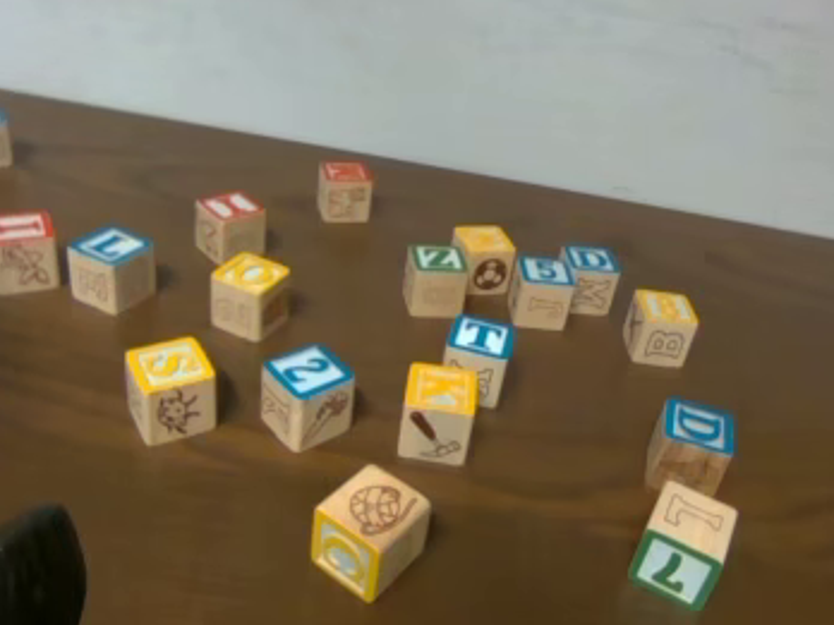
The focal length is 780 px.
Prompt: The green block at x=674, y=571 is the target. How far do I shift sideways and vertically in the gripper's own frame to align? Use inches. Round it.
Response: right by 3 in, down by 6 in

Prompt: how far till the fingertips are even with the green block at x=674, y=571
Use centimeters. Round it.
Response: 15 cm

